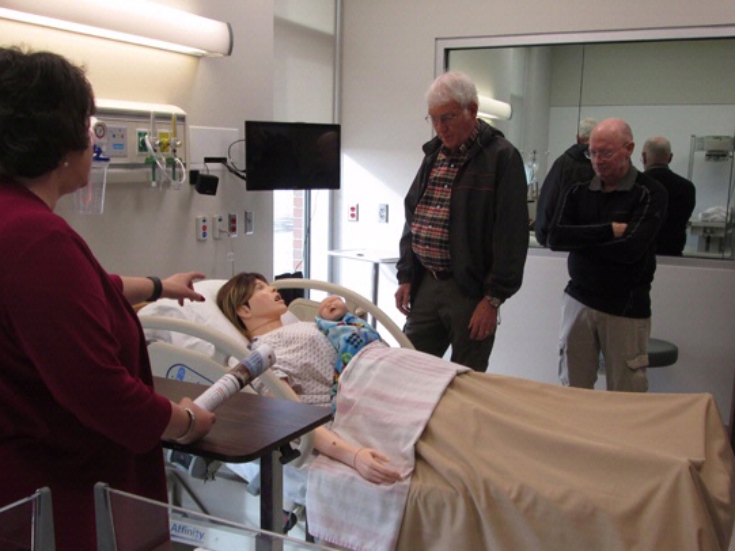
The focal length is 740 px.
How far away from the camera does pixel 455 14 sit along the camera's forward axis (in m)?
4.49

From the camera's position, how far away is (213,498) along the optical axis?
2.16m

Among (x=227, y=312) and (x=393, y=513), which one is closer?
(x=393, y=513)

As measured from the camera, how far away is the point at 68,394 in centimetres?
112

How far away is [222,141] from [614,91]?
232cm

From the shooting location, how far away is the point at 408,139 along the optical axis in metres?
4.70

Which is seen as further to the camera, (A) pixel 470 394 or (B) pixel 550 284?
(B) pixel 550 284

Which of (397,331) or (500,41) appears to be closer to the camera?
(397,331)

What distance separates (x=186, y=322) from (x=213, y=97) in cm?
162

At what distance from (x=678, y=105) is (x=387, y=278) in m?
2.01

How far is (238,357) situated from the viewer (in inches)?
80.8

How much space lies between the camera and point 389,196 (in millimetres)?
4828

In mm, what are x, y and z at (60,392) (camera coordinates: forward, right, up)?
(1124, -468, -179)

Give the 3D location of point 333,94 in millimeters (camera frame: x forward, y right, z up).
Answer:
(4868, -223, 1189)

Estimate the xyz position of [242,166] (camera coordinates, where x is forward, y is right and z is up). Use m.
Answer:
(3.55, -0.60, 0.52)

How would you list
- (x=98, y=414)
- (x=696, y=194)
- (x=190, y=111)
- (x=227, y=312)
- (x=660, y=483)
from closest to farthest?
(x=98, y=414)
(x=660, y=483)
(x=227, y=312)
(x=190, y=111)
(x=696, y=194)

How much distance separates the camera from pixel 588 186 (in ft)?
10.4

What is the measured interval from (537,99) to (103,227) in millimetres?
2793

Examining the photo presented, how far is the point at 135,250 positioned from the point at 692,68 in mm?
3124

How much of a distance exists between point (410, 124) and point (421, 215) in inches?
74.3

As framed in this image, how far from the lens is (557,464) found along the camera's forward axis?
5.98ft

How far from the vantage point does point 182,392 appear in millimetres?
1771

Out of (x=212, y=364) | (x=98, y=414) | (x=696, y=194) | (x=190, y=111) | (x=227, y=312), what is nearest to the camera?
(x=98, y=414)
